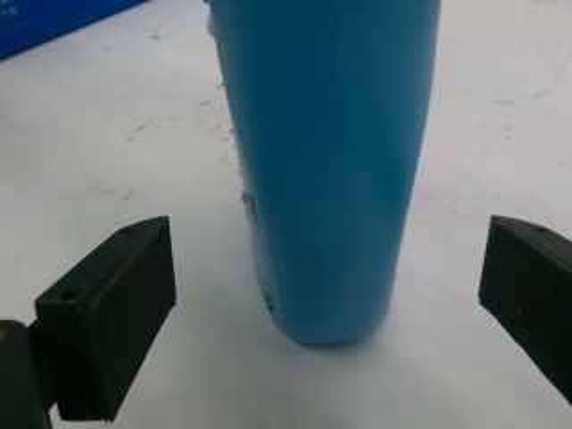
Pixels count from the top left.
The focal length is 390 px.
Which is the more faraway one, the spot at pixel (301, 61) or the spot at pixel (333, 267)? Answer in JSON. Answer: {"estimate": "spot at pixel (333, 267)"}
Can you tell how far the spot at pixel (408, 34) is from the camera? [millimeters] Answer in JSON. Answer: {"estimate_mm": 66}
closer to camera: the spot at pixel (370, 247) or the spot at pixel (186, 111)? Answer in JSON. Answer: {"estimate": "spot at pixel (370, 247)"}
Is the distance from the camera to the spot at pixel (522, 317) smaller than the distance from the camera to the spot at pixel (56, 224)? Answer in JSON. Answer: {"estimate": true}
